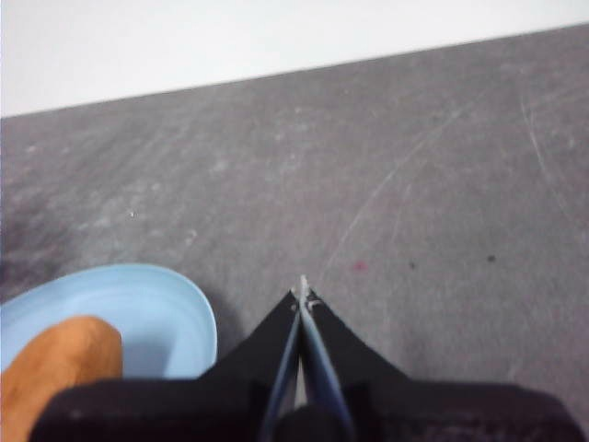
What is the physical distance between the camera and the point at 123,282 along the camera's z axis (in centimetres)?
31.2

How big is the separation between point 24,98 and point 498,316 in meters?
0.922

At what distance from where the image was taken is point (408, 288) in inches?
10.91

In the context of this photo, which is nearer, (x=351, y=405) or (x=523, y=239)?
(x=351, y=405)

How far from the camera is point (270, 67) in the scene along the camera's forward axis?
2.458 ft

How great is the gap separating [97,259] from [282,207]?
0.559 ft

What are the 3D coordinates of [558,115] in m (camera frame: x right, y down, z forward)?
(0.266, -0.108, 0.432)

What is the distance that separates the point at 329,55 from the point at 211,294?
556mm

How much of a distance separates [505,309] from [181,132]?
48.1cm

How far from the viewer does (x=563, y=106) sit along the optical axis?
448 mm

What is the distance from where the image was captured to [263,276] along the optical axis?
0.313 m

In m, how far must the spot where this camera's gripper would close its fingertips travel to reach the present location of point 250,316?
0.158

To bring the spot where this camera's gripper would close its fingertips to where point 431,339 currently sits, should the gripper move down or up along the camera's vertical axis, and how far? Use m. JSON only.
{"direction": "down", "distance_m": 0.044}

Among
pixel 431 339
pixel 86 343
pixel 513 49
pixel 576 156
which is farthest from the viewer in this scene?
pixel 513 49

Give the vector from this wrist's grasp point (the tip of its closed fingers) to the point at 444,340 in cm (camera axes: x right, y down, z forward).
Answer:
(8.2, 4.4, 10.7)

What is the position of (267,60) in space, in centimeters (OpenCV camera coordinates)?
(-6.2, -28.4, 74.2)

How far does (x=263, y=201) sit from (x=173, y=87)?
49.3 centimetres

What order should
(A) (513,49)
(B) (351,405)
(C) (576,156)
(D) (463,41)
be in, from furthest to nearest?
(D) (463,41)
(A) (513,49)
(C) (576,156)
(B) (351,405)

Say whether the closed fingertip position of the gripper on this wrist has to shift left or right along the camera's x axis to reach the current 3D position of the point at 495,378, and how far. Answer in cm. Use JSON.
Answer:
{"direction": "right", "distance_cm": 10.1}

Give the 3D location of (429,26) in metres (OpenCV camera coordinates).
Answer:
(0.211, -0.320, 0.691)

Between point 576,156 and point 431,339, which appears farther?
point 576,156

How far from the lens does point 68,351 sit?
0.685 ft

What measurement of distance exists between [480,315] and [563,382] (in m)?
0.054

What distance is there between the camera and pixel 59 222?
0.436 meters

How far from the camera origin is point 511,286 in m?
0.263

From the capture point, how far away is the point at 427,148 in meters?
0.424

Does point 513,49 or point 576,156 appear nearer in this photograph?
point 576,156
